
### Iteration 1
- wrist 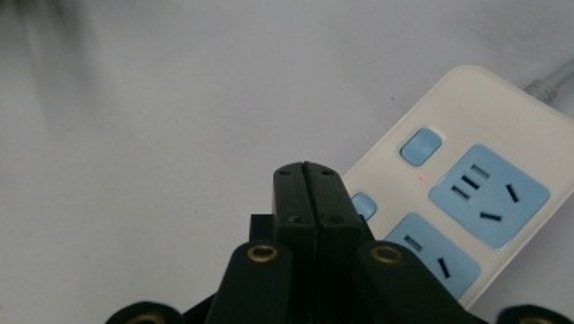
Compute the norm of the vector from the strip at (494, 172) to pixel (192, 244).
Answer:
0.148 metres
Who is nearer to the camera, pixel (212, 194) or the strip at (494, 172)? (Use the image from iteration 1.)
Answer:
the strip at (494, 172)

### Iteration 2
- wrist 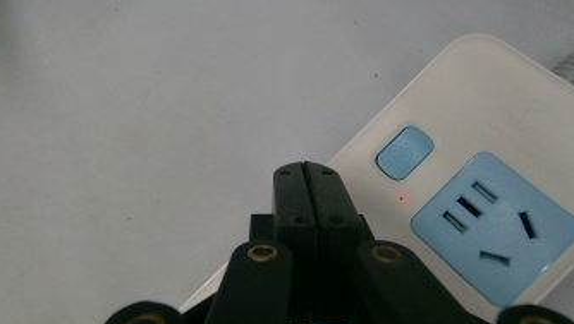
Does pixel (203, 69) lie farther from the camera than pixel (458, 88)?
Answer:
yes
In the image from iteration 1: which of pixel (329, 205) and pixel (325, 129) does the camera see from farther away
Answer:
pixel (325, 129)
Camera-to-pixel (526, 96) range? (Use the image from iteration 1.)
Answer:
0.170 metres

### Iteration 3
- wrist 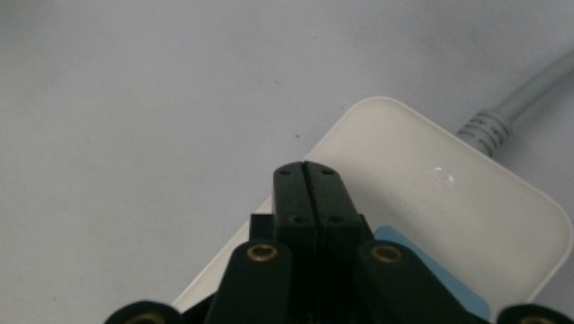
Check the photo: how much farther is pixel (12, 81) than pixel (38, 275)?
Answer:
0.046 metres
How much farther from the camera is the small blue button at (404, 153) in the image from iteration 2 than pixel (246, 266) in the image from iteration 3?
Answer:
0.057 metres
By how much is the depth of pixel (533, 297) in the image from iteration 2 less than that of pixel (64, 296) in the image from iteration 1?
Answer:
0.093 metres
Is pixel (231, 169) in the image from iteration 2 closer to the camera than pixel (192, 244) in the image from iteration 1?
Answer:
yes
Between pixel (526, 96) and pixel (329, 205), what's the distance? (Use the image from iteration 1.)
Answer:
0.137 metres
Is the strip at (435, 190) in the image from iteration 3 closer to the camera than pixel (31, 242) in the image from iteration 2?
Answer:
yes
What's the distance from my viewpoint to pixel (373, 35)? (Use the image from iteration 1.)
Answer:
0.231 metres
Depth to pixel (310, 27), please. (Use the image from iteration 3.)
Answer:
0.170 metres
